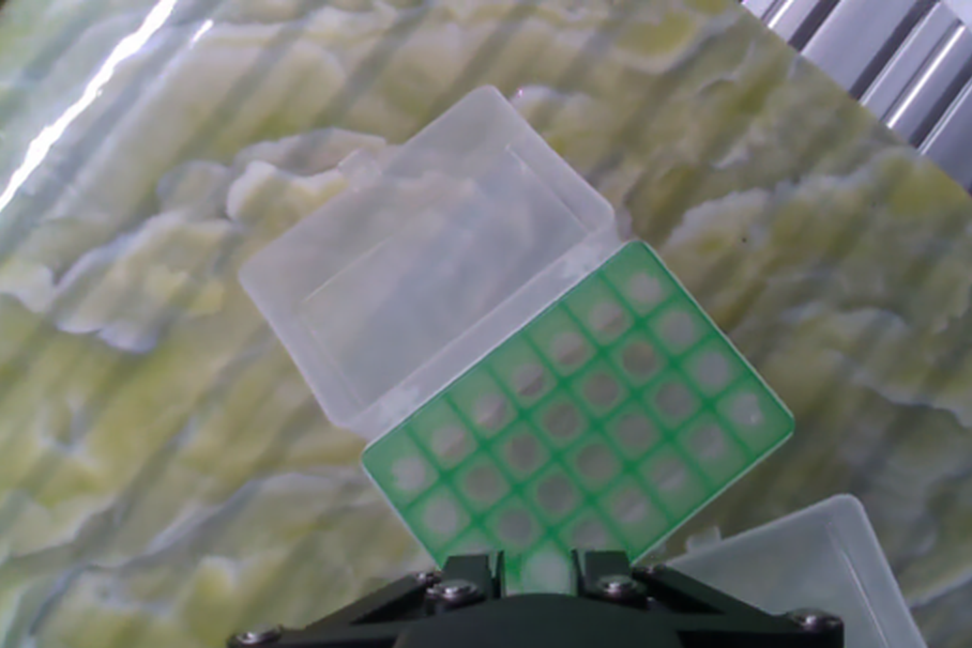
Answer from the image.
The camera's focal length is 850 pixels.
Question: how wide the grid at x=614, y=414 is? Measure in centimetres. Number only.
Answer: 8.4

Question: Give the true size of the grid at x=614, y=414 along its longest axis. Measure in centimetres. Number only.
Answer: 12.1

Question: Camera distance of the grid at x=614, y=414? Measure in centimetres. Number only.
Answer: 28.5

